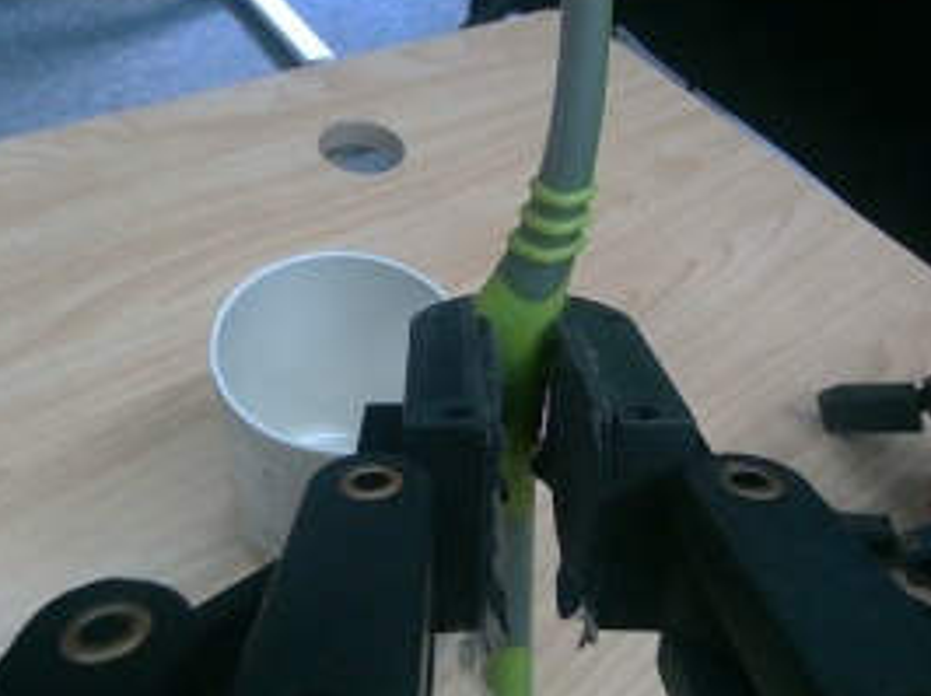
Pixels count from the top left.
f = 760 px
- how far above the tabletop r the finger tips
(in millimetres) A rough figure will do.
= 181
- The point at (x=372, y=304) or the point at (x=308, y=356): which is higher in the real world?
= point at (x=372, y=304)
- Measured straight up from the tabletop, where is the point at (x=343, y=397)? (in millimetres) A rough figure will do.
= 33
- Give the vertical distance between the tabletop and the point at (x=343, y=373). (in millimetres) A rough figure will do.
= 45
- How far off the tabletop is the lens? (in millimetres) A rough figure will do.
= 271
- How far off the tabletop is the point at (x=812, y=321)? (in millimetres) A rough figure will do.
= 0
